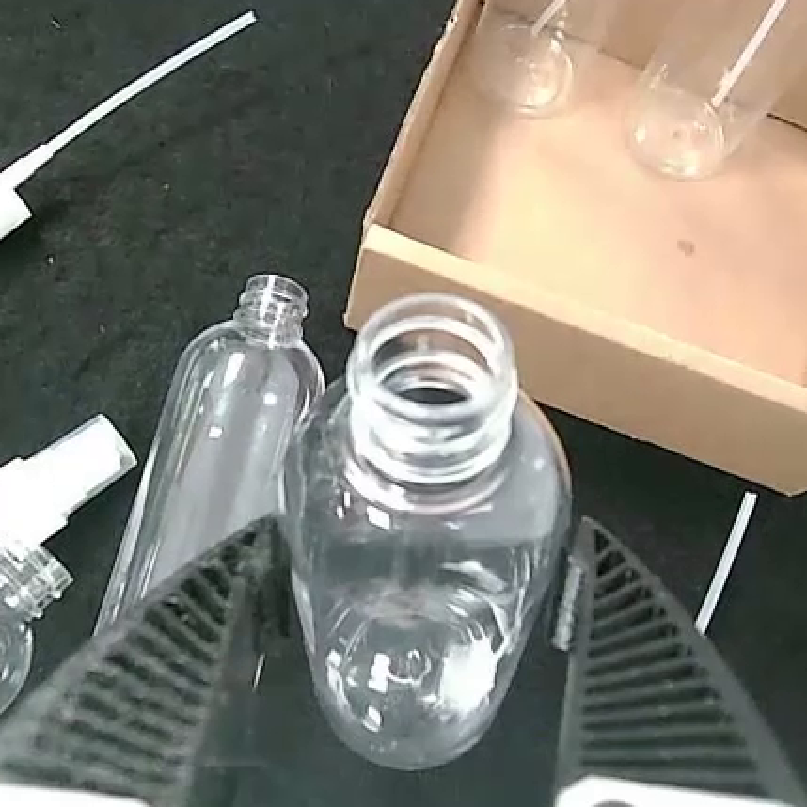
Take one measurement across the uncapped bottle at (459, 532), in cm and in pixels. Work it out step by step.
Actual size ≈ 4.1 cm
Endpoints: (286, 532), (567, 532)
Size in the image = 567 − 286 = 281 px
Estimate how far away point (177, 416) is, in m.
0.23
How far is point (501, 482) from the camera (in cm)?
11.4
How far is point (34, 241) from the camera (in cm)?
25.5
